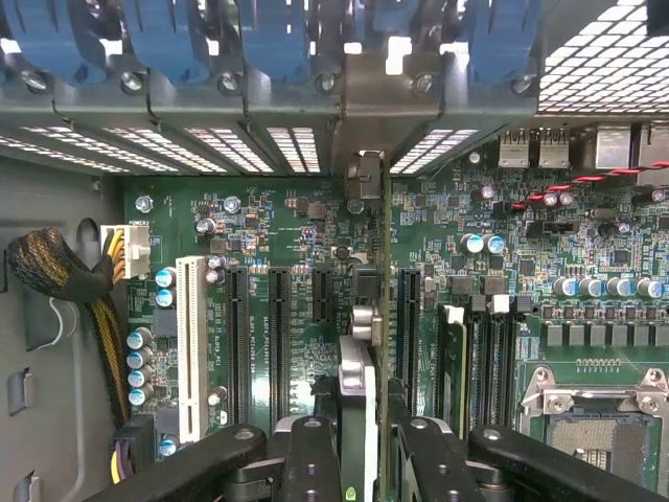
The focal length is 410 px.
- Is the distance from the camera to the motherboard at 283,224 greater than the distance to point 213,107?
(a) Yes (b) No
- (a) Yes
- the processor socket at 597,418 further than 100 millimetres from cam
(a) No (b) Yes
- (b) Yes
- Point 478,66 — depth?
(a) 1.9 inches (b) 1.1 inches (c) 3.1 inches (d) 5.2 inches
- (c) 3.1 inches
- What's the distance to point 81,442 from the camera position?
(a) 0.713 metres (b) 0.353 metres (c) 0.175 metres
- (c) 0.175 metres
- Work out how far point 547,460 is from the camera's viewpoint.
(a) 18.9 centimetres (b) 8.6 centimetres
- (b) 8.6 centimetres
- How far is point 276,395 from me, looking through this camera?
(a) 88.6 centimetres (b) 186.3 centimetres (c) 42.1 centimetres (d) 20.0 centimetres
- (d) 20.0 centimetres
